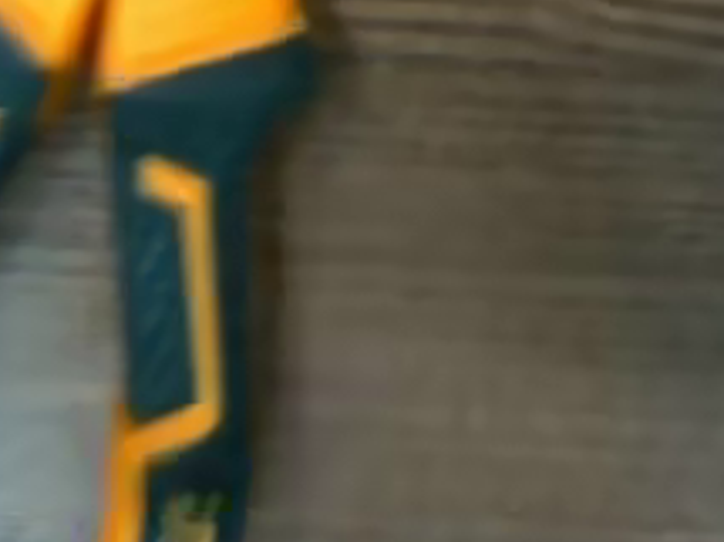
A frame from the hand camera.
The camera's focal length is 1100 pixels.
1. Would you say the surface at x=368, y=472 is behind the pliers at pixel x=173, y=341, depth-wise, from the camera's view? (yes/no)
Yes.
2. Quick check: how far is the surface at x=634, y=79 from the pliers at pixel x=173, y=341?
A string stretched from the surface at x=634, y=79 to the pliers at pixel x=173, y=341 would measure 57 mm.
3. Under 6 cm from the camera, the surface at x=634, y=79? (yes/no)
No.
